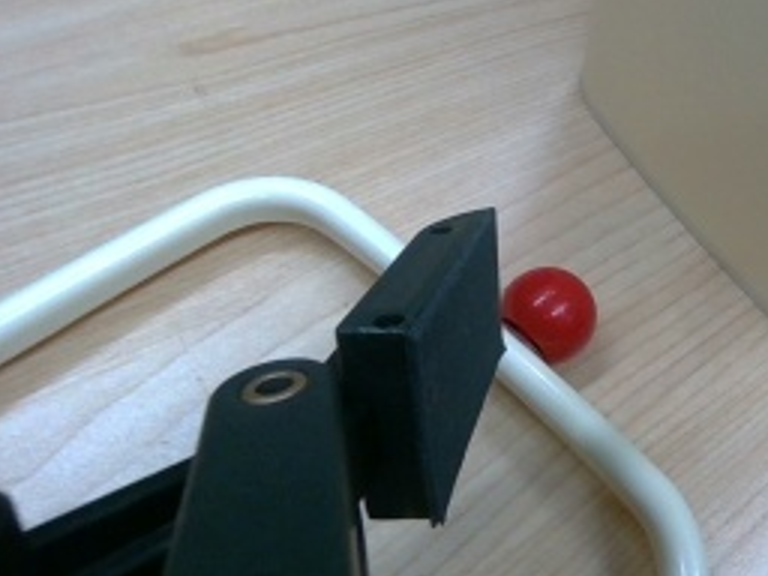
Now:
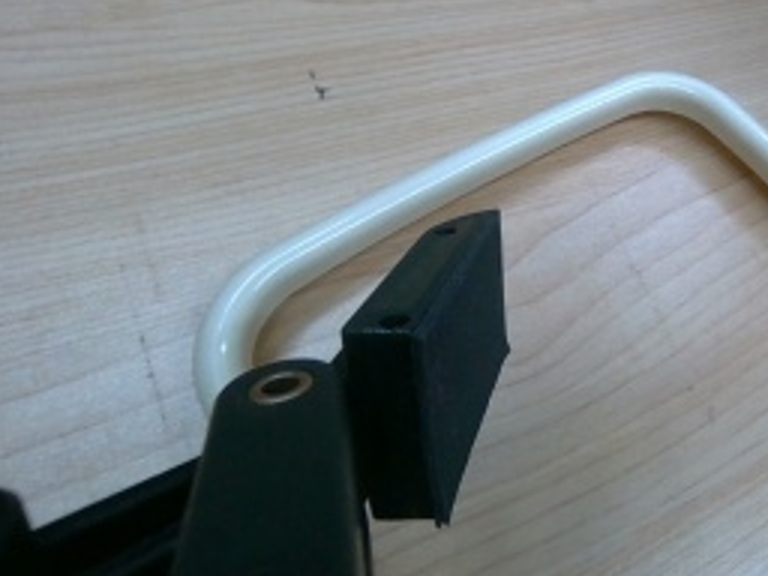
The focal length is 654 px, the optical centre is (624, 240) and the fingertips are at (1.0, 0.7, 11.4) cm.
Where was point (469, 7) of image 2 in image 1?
[36, 129]
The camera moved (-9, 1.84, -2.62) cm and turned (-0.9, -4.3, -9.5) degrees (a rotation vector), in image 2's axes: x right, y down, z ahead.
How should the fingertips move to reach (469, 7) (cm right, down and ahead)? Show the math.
In image 1: (36, 129)
Lens distortion: small
Corrected for the turn = (36, 129) rotated by (0.9, 4.3, 9.5) degrees = (142, 39)
Shift in x = 142 - 469 = -327 px
Pixels from centre = 142 - 624 = -482 px
Depth = (focal length × move right - pixels from centre × move ahead) / shift = (654 × (-9) - (-482) × (-2.62)) / (-327) = (-5886 - 1262.84) / (-327) = -7148.84 / (-327) = 21.9 cm
Right of the camera = (x - centre x) × depth / focal length = (469 - 624) × 21.9 / 654 = -5.2 cm
Down from the camera = (y - centre y) × depth / focal length = (7 - 240) × 21.9 / 654 = -7.8 cm
Offset = (right, down, depth) - fingertips = (-5.2, -7.8, 21.9) - (1.0, 0.7, 11.4) = (-6.2, -8.5, 10.5) cm
Would the fingertips close on that exact spot? no
